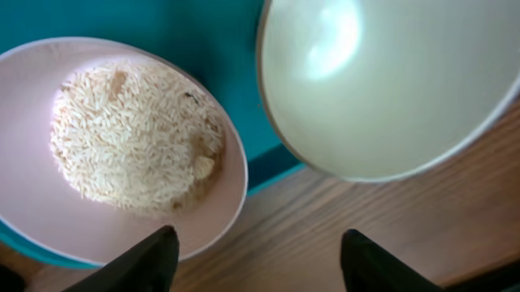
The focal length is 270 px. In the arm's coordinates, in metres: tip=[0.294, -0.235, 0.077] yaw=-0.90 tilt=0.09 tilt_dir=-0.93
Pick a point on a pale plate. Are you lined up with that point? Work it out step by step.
Pale plate: at (221, 202)
Where the gripper would land: (252, 180)
Offset right in the image ~ -0.017 m
Offset up in the image ~ -0.021 m
Image right, in the arm's axes = (cos(yaw), sin(yaw)) = (cos(-0.90), sin(-0.90)) = (0.622, -0.783)
Image up, in the arm's axes = (-sin(yaw), cos(yaw)) = (0.783, 0.622)
Move = offset right * image right + offset up * image up = -0.017 * (0.622, -0.783) + (-0.021) * (0.783, 0.622) = (-0.027, 0.000) m
New position = tip + move = (0.294, -0.235) + (-0.027, 0.000) = (0.267, -0.235) m
Length of the move = sqrt((-0.027)**2 + 0.000**2) = 0.027 m
Lined up (within 0.02 m)? 0.027 >= 0.02, so no
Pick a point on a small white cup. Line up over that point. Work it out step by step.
Small white cup: at (390, 89)
Where the gripper would land: (252, 180)
Offset right in the image ~ 0.055 m
Offset up in the image ~ 0.047 m
Image right, in the arm's axes = (cos(yaw), sin(yaw)) = (cos(-0.90), sin(-0.90)) = (0.622, -0.783)
Image up, in the arm's axes = (-sin(yaw), cos(yaw)) = (0.783, 0.622)
Move = offset right * image right + offset up * image up = 0.055 * (0.622, -0.783) + 0.047 * (0.783, 0.622) = (0.071, -0.014) m
New position = tip + move = (0.294, -0.235) + (0.071, -0.014) = (0.365, -0.249) m
Length of the move = sqrt(0.071**2 + (-0.014)**2) = 0.072 m
Lined up before moving (within 0.02 m)? 0.072 >= 0.02, so no
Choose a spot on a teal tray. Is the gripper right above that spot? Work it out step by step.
Teal tray: at (210, 40)
Where the gripper would land: (252, 180)
Offset right in the image ~ -0.020 m
Offset up in the image ~ 0.060 m
Image right, in the arm's axes = (cos(yaw), sin(yaw)) = (cos(-0.90), sin(-0.90)) = (0.622, -0.783)
Image up, in the arm's axes = (-sin(yaw), cos(yaw)) = (0.783, 0.622)
Move = offset right * image right + offset up * image up = -0.020 * (0.622, -0.783) + 0.060 * (0.783, 0.622) = (0.035, 0.053) m
New position = tip + move = (0.294, -0.235) + (0.035, 0.053) = (0.329, -0.182) m
Length of the move = sqrt(0.035**2 + 0.053**2) = 0.064 m
Lined up (within 0.02 m)? 0.064 >= 0.02, so no
